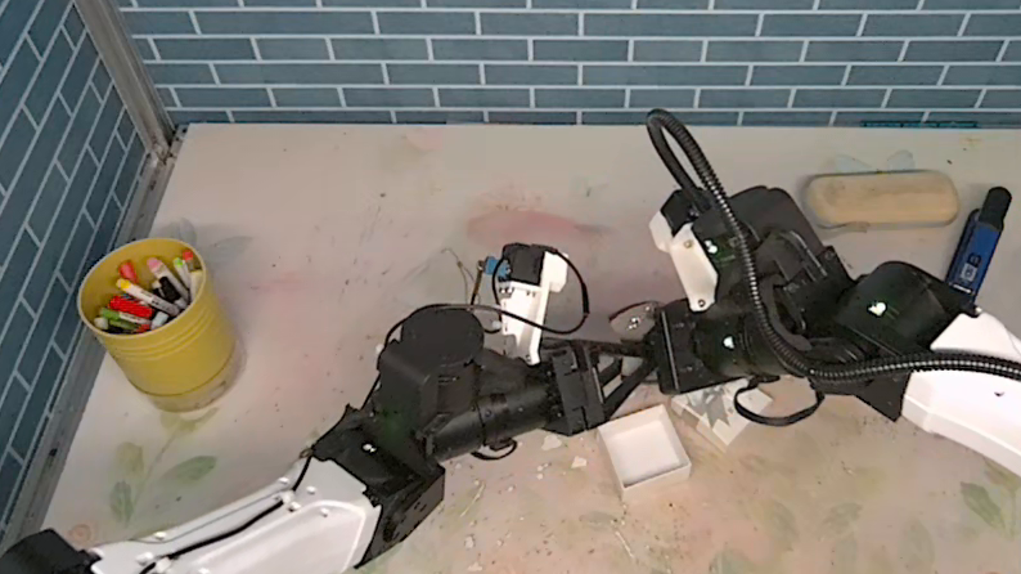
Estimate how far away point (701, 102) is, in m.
1.245
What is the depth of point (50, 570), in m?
0.449
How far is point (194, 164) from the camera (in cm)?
121.0
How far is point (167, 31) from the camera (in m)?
1.154
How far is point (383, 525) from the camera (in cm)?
62.0
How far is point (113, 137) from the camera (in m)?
1.178
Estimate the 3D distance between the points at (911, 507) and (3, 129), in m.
0.969
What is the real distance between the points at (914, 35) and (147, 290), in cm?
92.0
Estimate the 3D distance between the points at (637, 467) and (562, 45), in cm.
51.9
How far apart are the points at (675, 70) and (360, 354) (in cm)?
52.1
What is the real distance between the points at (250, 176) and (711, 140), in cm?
59.2
